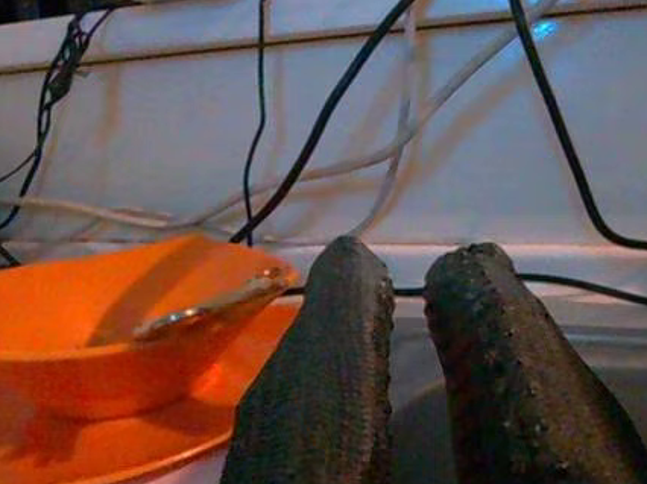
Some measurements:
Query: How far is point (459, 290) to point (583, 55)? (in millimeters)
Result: approx 346 millimeters
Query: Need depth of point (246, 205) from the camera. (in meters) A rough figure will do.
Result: Its depth is about 0.47 meters.
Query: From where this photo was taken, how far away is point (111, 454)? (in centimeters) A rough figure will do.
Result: Roughly 28 centimeters.
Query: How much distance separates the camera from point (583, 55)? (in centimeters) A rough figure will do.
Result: Its depth is about 37 centimeters.
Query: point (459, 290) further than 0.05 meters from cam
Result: yes
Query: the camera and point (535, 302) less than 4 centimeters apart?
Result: no
